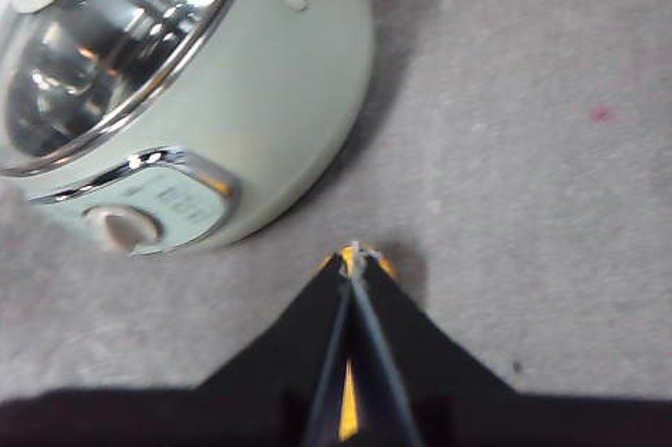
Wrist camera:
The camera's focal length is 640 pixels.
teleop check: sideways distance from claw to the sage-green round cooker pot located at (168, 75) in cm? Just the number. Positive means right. -9.1
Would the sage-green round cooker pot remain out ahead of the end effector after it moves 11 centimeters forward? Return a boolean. true
